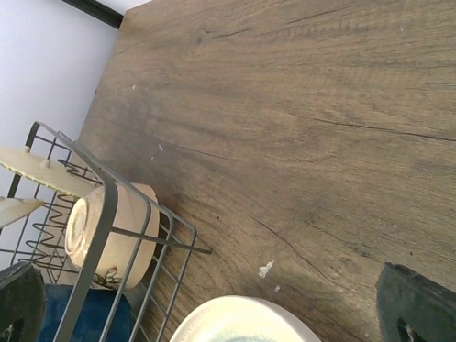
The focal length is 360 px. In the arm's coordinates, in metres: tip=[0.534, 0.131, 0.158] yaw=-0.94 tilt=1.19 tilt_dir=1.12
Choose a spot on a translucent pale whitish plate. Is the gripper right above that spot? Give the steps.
Translucent pale whitish plate: at (236, 335)
Where the gripper would land: (428, 319)
Error right in the image ≈ -0.126 m
Error up in the image ≈ -0.002 m
Image right, in the arm's axes = (cos(yaw), sin(yaw)) = (cos(-0.94), sin(-0.94)) = (0.590, -0.808)
Image up, in the arm's axes = (-sin(yaw), cos(yaw)) = (0.808, 0.590)
Move = error right × image right + error up × image up = -0.126 × (0.590, -0.808) + (-0.002) × (0.808, 0.590) = (-0.076, 0.101) m
Target = tip + move = (0.534, 0.131) + (-0.076, 0.101) = (0.458, 0.232) m
Length of the move = √((-0.076)² + 0.101²) = 0.126 m
Lined up (within 0.02 m)? 0.126 ≥ 0.02, so no
